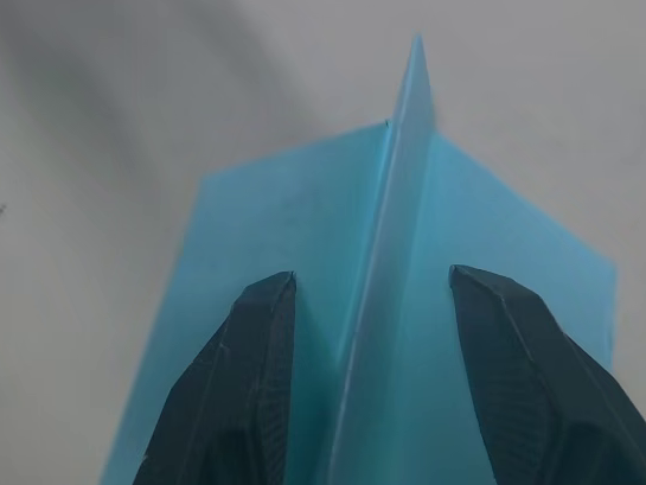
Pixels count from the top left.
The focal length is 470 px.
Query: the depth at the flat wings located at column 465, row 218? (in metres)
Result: Approximately 0.112m.
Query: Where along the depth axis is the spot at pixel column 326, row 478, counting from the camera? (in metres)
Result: Approximately 0.079m.
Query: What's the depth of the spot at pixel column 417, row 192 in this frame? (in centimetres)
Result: Approximately 11.5cm.
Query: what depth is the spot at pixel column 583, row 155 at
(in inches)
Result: Approximately 5.5in.
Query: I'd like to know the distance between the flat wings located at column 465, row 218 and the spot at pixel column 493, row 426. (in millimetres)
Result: Approximately 53mm.
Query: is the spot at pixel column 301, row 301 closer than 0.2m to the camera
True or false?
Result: True.
